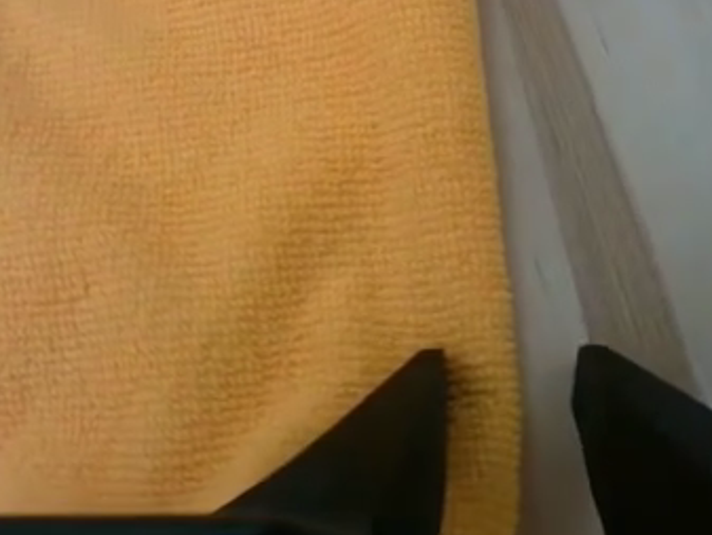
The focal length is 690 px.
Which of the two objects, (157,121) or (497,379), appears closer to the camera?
(497,379)

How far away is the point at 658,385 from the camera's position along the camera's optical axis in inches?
3.30

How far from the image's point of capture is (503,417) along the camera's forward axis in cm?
9.5

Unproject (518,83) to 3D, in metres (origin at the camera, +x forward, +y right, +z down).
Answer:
(0.101, 0.025, -0.028)

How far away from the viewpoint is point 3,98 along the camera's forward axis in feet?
0.41

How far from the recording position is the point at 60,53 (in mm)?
123

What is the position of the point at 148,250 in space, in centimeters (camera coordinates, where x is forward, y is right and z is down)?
(11.2, -3.2, -0.3)

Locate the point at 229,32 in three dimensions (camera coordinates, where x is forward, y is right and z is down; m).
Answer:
(0.116, -0.021, -0.039)

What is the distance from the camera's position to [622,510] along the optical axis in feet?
0.27

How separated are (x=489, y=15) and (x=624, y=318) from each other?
0.05m

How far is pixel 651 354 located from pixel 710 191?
1.00 inches

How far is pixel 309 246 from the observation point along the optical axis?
10.8 cm

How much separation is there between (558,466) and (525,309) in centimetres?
2.2

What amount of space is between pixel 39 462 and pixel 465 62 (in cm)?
9.0

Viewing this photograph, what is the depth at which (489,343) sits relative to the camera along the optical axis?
0.10 meters

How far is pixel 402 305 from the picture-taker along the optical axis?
0.333ft

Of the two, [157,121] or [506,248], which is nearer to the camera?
[506,248]

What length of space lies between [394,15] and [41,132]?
2.45 inches

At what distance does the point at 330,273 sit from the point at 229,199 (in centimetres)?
2.0

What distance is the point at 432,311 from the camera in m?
0.10

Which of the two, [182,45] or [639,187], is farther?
[182,45]
